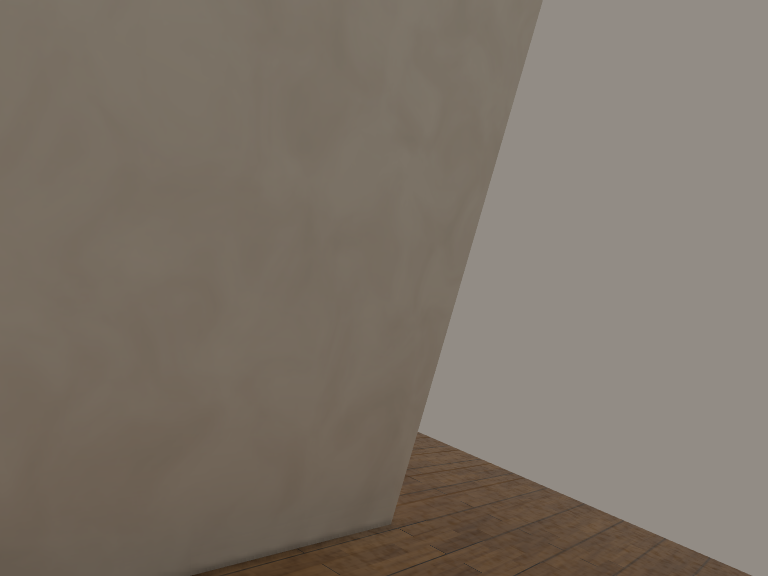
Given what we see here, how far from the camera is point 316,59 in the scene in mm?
2197

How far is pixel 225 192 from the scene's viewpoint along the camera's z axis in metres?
2.034

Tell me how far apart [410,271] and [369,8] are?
105.0cm

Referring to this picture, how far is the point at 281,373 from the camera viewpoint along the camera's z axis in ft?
7.957

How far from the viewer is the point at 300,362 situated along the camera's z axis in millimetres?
2493

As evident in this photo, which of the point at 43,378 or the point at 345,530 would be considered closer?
the point at 43,378

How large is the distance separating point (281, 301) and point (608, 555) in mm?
2547

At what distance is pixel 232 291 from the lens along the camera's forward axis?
84.63 inches

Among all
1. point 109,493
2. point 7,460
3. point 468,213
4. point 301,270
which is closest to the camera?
point 7,460

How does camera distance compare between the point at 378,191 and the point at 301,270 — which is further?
the point at 378,191

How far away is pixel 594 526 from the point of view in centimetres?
429.9

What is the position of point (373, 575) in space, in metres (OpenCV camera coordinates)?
(-0.040, 1.101, 2.709)

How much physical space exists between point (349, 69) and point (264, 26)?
1.304ft

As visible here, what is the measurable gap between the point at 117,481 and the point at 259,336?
1.979 feet

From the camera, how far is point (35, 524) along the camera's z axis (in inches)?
70.81

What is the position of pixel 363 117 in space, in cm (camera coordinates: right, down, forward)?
(-7.1, -58.9, 244.5)

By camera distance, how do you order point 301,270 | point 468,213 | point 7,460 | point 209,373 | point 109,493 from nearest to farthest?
point 7,460 < point 109,493 < point 209,373 < point 301,270 < point 468,213

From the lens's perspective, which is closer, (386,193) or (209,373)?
(209,373)

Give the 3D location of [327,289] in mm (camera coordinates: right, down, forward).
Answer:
(-201, 5, 2516)

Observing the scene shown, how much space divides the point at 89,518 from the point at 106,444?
0.212 metres

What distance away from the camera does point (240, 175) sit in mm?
2064

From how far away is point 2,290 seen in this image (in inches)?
62.46

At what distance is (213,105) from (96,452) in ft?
3.237
